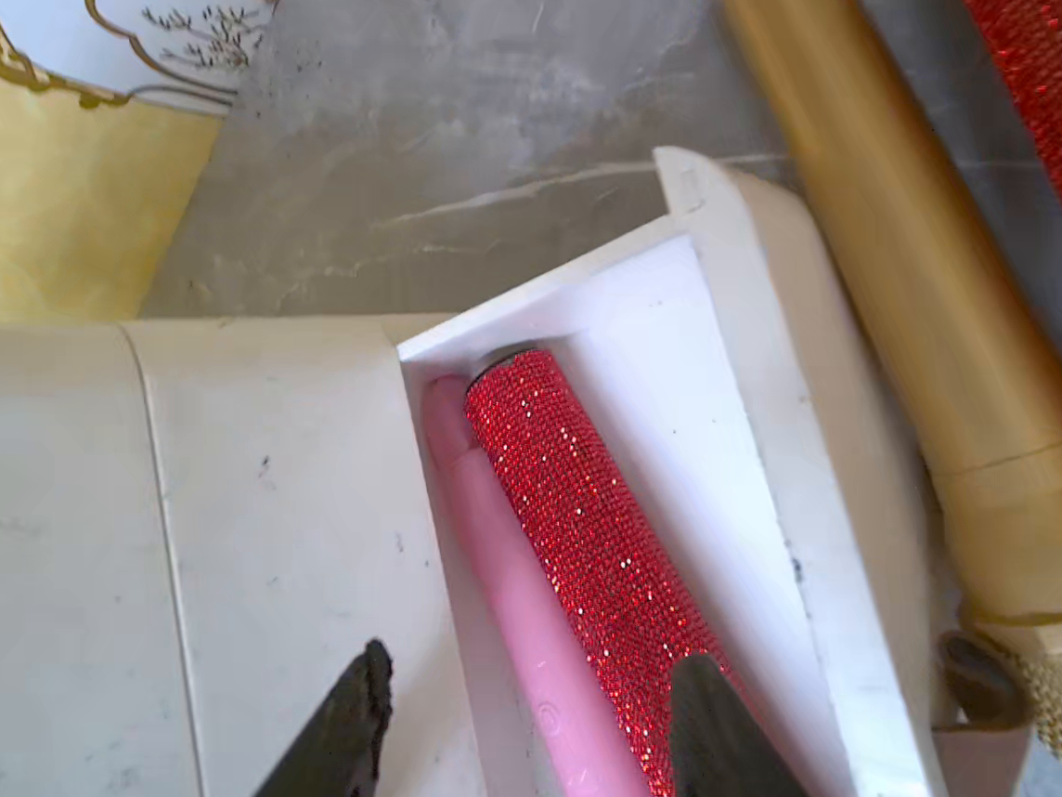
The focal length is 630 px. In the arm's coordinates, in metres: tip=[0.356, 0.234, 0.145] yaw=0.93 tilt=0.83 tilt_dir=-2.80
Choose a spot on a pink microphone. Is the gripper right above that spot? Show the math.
Pink microphone: at (563, 698)
Where the gripper would land: (813, 491)
Offset right in the picture: about -0.066 m
Offset up in the picture: about -0.072 m
Picture right, in the arm's axes = (cos(yaw), sin(yaw)) = (cos(0.93), sin(0.93)) = (0.598, 0.802)
Picture up, in the arm's axes = (-sin(yaw), cos(yaw)) = (-0.802, 0.598)
Move = offset right * picture right + offset up * picture up = -0.066 * (0.598, 0.802) + (-0.072) * (-0.802, 0.598) = (0.018, -0.096) m
Goal = tip + move = (0.356, 0.234) + (0.018, -0.096) = (0.374, 0.138) m
Length of the move = sqrt(0.018^2 + (-0.096)^2) = 0.098 m
Lined up (within 0.02 m)? 0.098 >= 0.02, so no
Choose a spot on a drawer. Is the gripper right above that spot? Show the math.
Drawer: at (776, 400)
Where the gripper would land: (813, 491)
Offset right in the picture: about 0.013 m (measured in the arm's xy plane; from this camera angle, the point appears left of the landing spot)
Offset up in the picture: about 0.035 m
Picture right, in the arm's axes = (cos(yaw), sin(yaw)) = (cos(0.93), sin(0.93)) = (0.598, 0.802)
Picture up, in the arm's axes = (-sin(yaw), cos(yaw)) = (-0.802, 0.598)
Move = offset right * picture right + offset up * picture up = 0.013 * (0.598, 0.802) + 0.035 * (-0.802, 0.598) = (-0.020, 0.031) m
Goal = tip + move = (0.356, 0.234) + (-0.020, 0.031) = (0.336, 0.265) m
Length of the move = sqrt((-0.020)^2 + 0.031^2) = 0.037 m
Lined up (within 0.02 m)? 0.037 >= 0.02, so no
